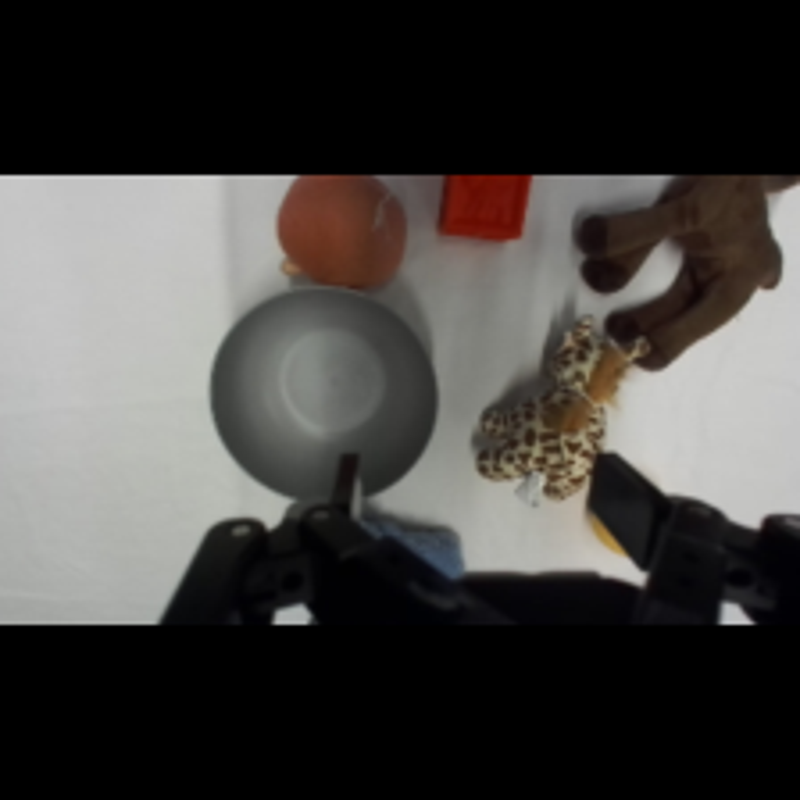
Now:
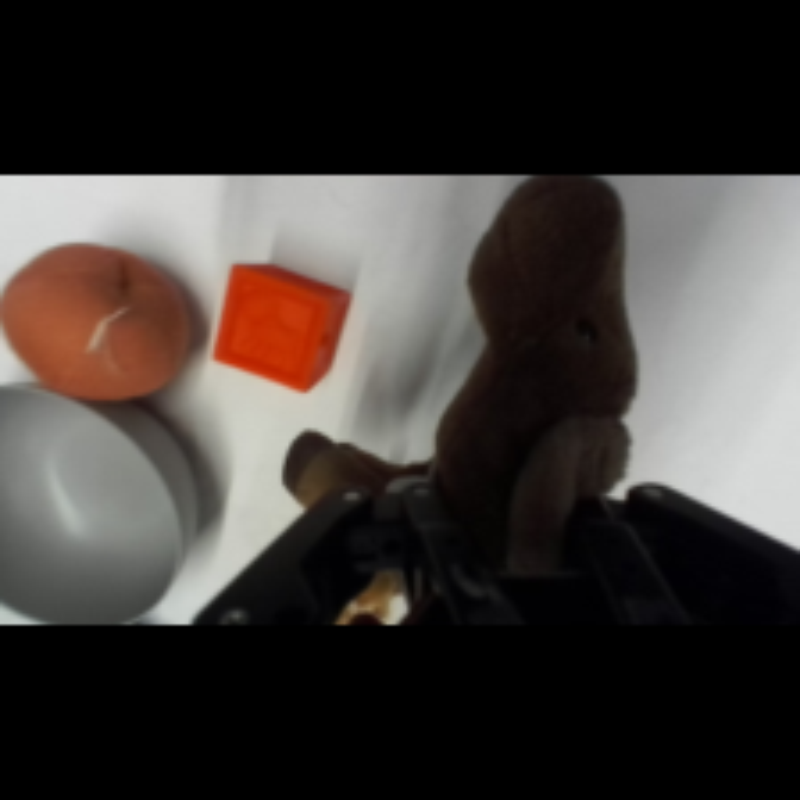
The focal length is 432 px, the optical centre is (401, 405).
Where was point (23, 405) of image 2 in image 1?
[274, 321]
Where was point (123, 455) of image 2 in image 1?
[344, 355]
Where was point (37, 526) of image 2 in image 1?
[284, 434]
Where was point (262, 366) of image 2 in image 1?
[485, 223]
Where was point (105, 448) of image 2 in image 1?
[328, 353]
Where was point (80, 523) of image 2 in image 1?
[313, 426]
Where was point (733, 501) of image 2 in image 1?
out of view
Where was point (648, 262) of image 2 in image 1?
out of view
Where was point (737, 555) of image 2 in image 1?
on the gripper
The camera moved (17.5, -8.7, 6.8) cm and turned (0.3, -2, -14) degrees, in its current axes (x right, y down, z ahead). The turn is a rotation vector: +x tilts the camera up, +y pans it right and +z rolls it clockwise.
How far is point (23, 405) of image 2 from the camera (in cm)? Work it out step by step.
Same point in image 1: (274, 321)
Lens distortion: small
Without the rotation = (274, 321) rotated by (-0.3, 2, 14) degrees = (314, 298)
Shift in x = 314 - 23 = 291 px
Pixels from centre = 314 - 401 = -87 px
Depth = (focal length * move right - pixels from centre * move ahead) / shift = (432 * 17.5 - (-87) * 6.8) / 291 = (7560 - (-591.6)) / 291 = 8151.6 / 291 = 28.0 cm
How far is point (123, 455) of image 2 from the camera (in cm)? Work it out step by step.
Same point in image 1: (344, 355)
Lens distortion: small
Without the rotation = (344, 355) rotated by (-0.3, 2, 14) degrees = (373, 347)
Shift in x = 373 - 123 = 250 px
Pixels from centre = 373 - 401 = -28 px
Depth = (focal length * move right - pixels from centre * move ahead) / shift = (432 * 17.5 - (-28) * 6.8) / 250 = (7560 - (-190.4)) / 250 = 7750.4 / 250 = 31.0 cm
